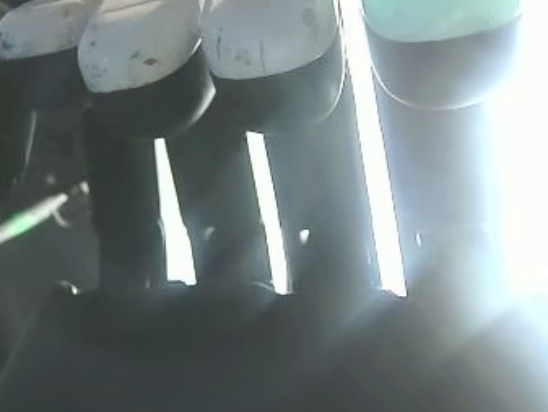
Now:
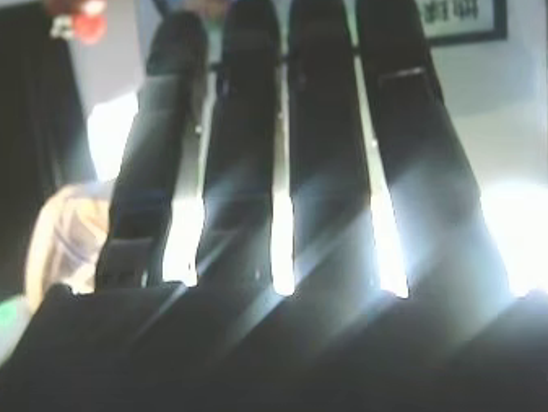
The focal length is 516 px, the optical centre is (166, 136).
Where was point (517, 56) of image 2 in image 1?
out of view
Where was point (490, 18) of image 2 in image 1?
out of view
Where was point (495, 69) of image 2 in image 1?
out of view
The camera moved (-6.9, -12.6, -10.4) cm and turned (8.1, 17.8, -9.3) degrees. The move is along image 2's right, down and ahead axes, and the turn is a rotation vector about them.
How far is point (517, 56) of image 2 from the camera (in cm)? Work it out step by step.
Match in image 1: out of view, so can't triangulate
Estimated depth ≈ 18.2 cm
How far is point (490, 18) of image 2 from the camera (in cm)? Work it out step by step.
Match in image 1: out of view, so can't triangulate
Estimated depth ≈ 18.4 cm
